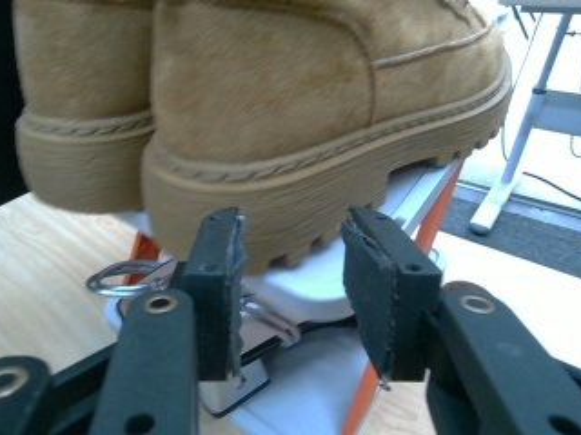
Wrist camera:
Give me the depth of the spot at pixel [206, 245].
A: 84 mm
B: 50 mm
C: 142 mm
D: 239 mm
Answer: A
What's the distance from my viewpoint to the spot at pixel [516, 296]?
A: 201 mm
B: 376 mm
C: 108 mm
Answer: B
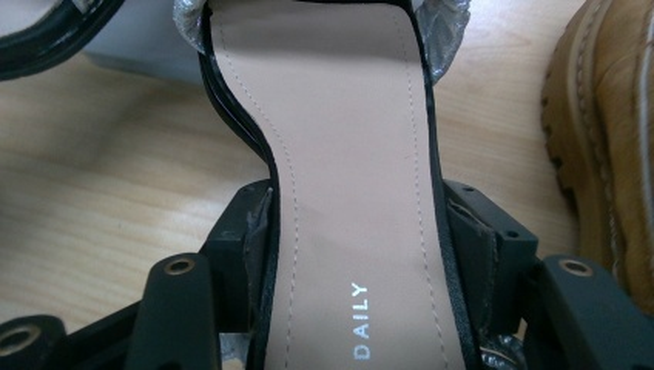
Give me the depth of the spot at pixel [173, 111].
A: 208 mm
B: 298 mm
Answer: A
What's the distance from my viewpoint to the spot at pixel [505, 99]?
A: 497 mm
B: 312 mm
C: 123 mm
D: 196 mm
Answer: D
